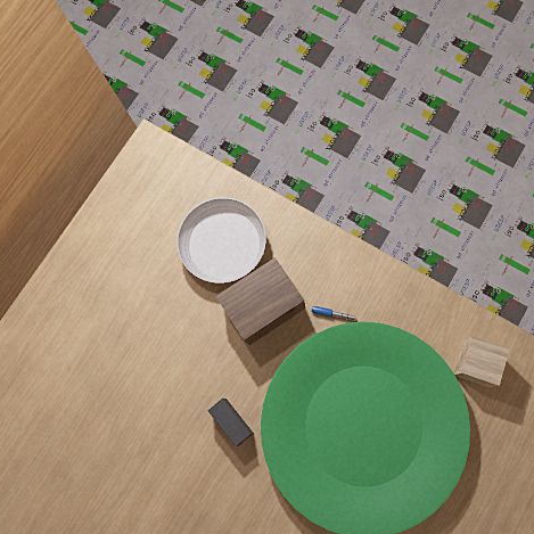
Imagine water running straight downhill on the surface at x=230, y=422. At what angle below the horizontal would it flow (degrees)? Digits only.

1

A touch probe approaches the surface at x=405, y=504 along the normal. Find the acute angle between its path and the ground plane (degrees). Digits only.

64

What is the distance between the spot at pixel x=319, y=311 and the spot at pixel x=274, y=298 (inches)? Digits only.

3

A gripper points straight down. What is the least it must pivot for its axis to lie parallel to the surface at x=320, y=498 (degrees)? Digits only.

64

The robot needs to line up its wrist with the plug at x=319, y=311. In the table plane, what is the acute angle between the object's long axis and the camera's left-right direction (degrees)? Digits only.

14

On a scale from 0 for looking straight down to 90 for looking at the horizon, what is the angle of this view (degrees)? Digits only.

15

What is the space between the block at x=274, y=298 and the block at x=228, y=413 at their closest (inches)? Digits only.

3

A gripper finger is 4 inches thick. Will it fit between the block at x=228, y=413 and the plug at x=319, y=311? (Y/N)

Y

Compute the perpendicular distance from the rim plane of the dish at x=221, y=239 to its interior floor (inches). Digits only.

1

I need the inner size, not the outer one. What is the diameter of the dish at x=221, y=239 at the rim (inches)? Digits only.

4

